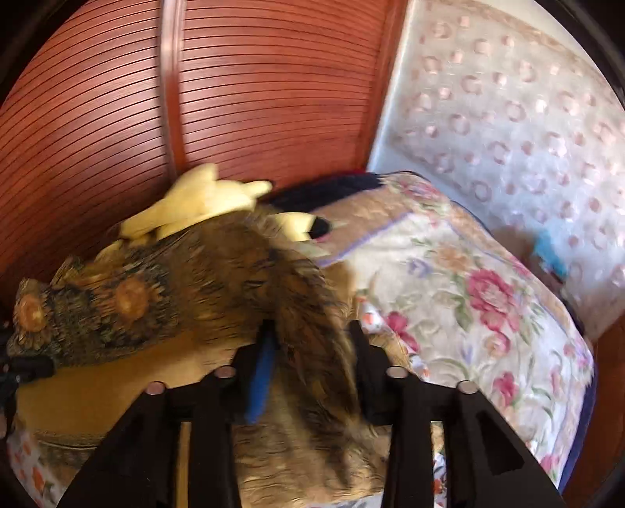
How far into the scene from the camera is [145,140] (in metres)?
0.370

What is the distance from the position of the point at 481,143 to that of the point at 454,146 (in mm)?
186

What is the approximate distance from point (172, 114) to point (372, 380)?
57.9 cm

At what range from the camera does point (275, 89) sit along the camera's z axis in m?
0.527

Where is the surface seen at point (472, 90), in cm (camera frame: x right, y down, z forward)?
(88.4, -97.3, 84.8)

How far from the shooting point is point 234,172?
62.8cm

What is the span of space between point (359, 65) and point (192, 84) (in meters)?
0.582

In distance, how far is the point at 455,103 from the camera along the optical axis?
0.979 m

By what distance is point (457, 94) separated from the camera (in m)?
0.935

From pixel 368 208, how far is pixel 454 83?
1.156m

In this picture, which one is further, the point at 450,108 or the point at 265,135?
the point at 450,108

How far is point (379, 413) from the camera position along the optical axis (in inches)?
2.41

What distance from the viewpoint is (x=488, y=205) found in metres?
1.153

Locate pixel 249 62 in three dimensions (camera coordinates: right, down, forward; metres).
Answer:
(-0.150, -0.494, 0.419)

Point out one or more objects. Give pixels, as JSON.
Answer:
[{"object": "flowered quilt", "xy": [469, 293]}, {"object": "cloth", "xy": [195, 281]}]

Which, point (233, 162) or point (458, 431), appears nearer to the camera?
point (458, 431)

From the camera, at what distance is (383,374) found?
73 mm

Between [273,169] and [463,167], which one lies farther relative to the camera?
[463,167]
